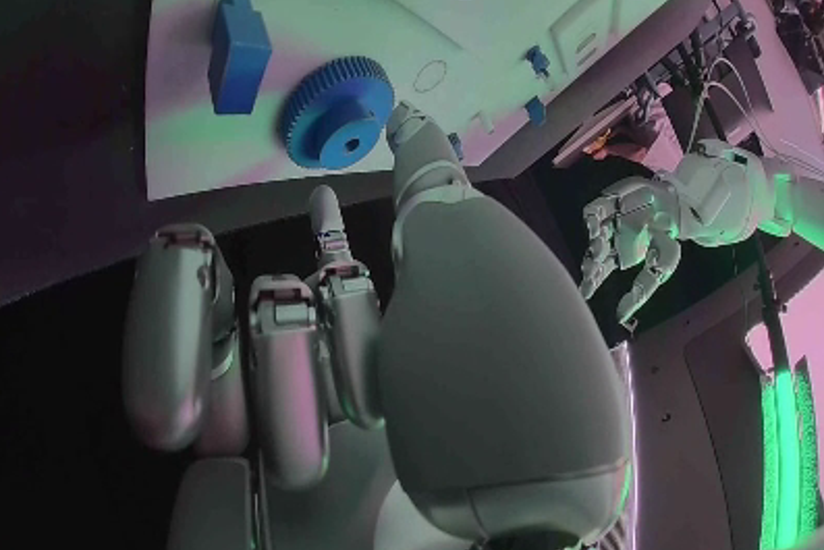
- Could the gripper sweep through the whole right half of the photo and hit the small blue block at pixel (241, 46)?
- no
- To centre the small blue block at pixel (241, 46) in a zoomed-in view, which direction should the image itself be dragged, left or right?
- right
